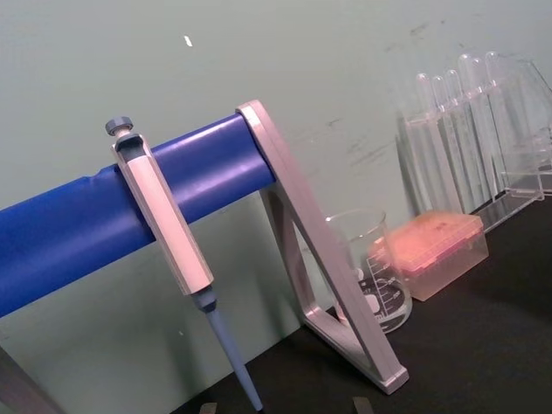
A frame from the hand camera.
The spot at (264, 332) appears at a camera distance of 46 centimeters.
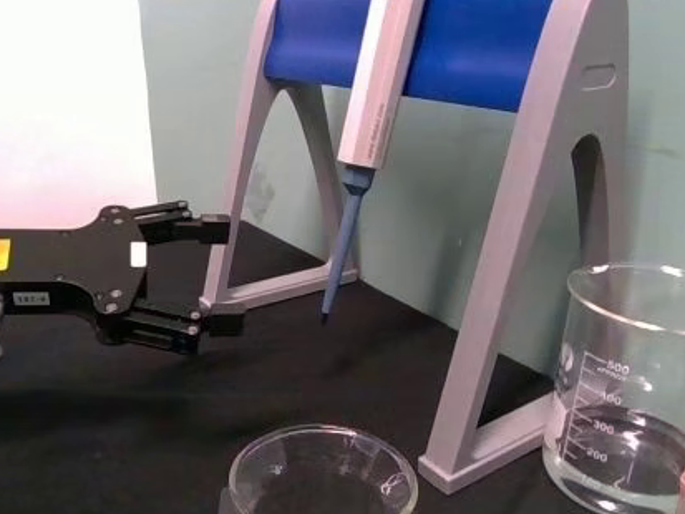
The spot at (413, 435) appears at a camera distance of 42 centimeters.
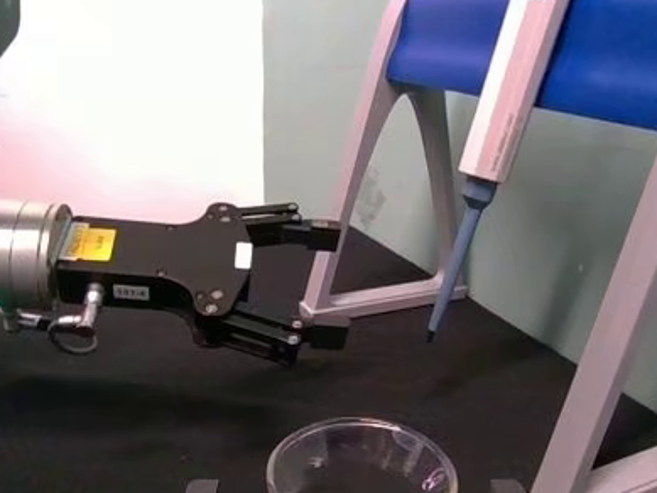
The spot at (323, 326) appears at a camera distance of 33 centimeters.
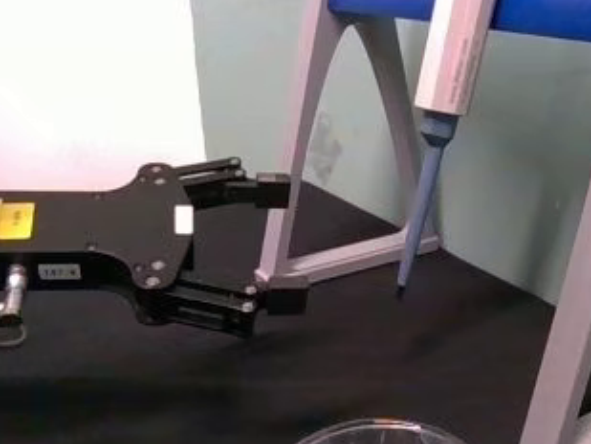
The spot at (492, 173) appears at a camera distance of 58 centimeters.
